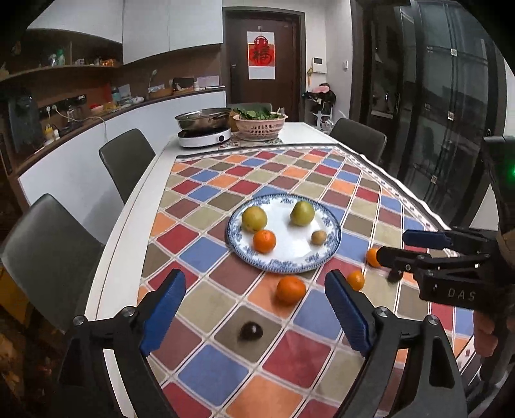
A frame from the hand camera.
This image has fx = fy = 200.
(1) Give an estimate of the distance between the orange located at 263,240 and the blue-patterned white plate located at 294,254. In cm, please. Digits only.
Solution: 5.9
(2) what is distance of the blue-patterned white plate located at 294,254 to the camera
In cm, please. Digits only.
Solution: 33.1
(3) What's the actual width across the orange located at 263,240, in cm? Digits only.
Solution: 3.9
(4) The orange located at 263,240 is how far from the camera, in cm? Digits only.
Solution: 32.3
